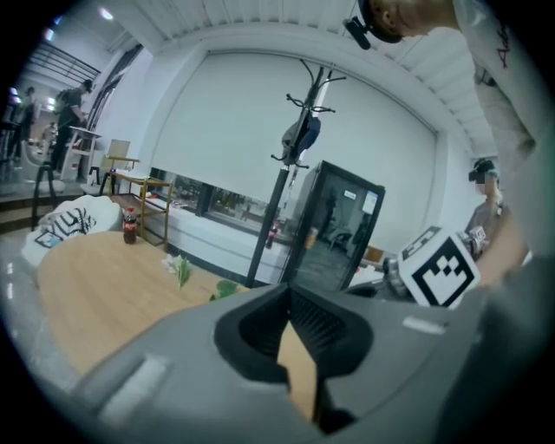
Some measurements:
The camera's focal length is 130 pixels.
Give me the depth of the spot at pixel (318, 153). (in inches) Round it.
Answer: The spot at pixel (318, 153) sits about 43in away.
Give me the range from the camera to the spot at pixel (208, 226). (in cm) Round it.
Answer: Around 110cm.
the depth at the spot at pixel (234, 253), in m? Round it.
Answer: I'd estimate 1.04m.
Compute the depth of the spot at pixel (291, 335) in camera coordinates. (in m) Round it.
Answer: It's about 0.32m away.
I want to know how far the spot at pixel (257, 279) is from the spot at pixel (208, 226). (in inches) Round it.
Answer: It's about 25in.
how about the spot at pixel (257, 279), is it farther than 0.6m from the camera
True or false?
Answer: true
